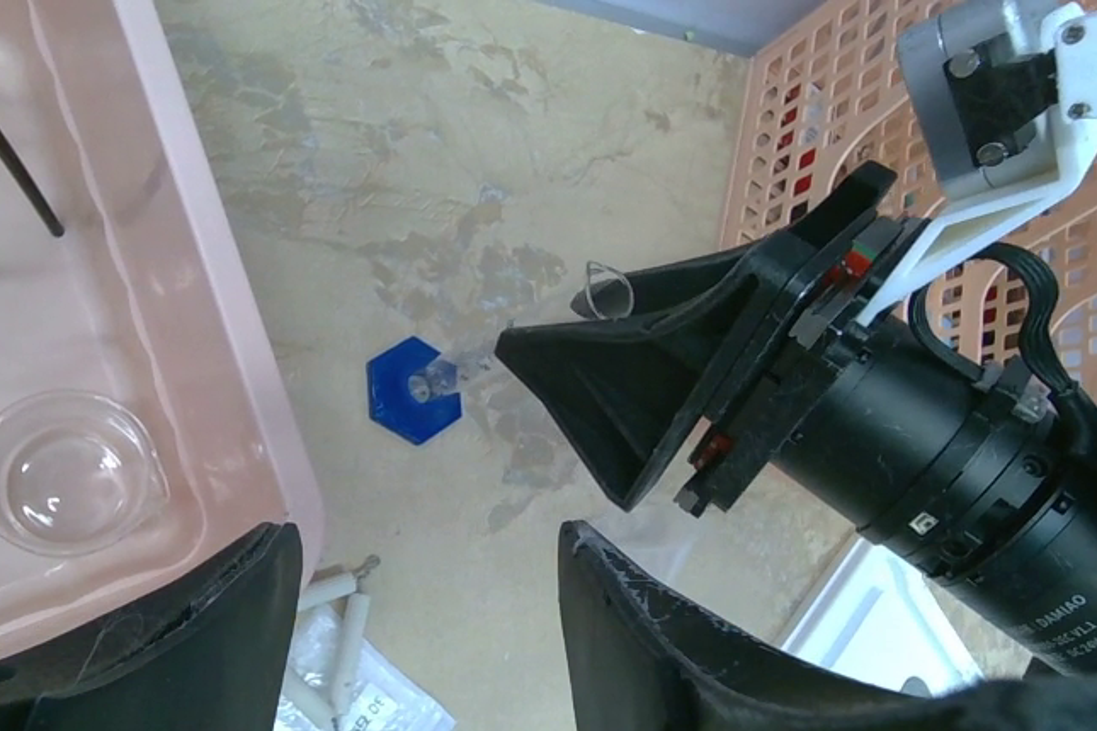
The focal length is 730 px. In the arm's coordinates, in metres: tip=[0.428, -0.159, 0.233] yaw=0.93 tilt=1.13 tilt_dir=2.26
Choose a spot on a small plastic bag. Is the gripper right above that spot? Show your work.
Small plastic bag: at (397, 726)
Spot straight below the gripper: (237, 569)
Offset right in the image ≈ 0.081 m
Offset up in the image ≈ -0.074 m
Image right, in the arm's axes = (cos(yaw), sin(yaw)) = (cos(0.93), sin(0.93)) = (0.598, 0.802)
Image up, in the arm's axes = (-sin(yaw), cos(yaw)) = (-0.802, 0.598)
Move = offset right * image right + offset up * image up = 0.081 * (0.598, 0.802) + (-0.074) * (-0.802, 0.598) = (0.108, 0.021) m
Target = tip + move = (0.428, -0.159) + (0.108, 0.021) = (0.536, -0.138) m
Length of the move = sqrt(0.108^2 + 0.021^2) = 0.110 m
Lined up (within 0.02 m)? 0.110 >= 0.02, so no
